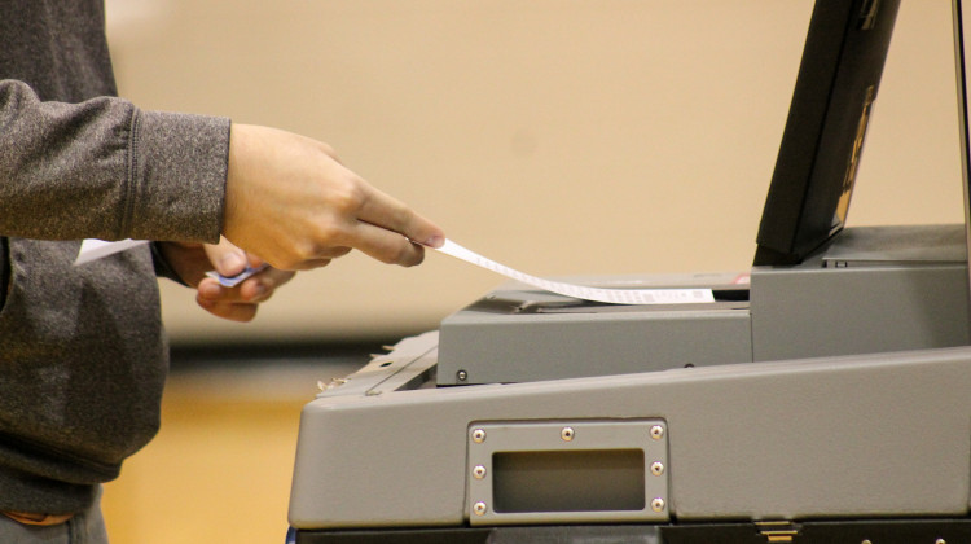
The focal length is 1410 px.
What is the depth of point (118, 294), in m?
1.282
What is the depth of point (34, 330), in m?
1.187
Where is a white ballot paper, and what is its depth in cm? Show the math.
Pixel: (583, 289)
Endpoints: (438, 250), (712, 299)
Size in the image = sqrt((712 - 438)^2 + (299 - 250)^2) = 278 px
Physical size ≈ 21.5 cm
Distance from the camera = focal length * physical size / size in the image = 1410 * 21.5 / 278 = 109.0 cm
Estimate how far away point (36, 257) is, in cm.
120.6
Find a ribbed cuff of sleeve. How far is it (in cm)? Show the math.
Pixel: (176, 176)
Endpoints: (171, 238), (183, 114)
Size in the image = sqrt((183 - 171)^2 + (238 - 114)^2) = 125 px
Physical size ≈ 8.9 cm
Distance from the camera = focal length * physical size / size in the image = 1410 * 8.9 / 125 = 100.4 cm
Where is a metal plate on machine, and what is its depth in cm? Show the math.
Pixel: (567, 472)
Endpoints: (469, 474), (666, 469)
Size in the image = sqrt((666 - 469)^2 + (474 - 469)^2) = 197 px
Physical size ≈ 12.9 cm
Distance from the camera = focal length * physical size / size in the image = 1410 * 12.9 / 197 = 92.3 cm
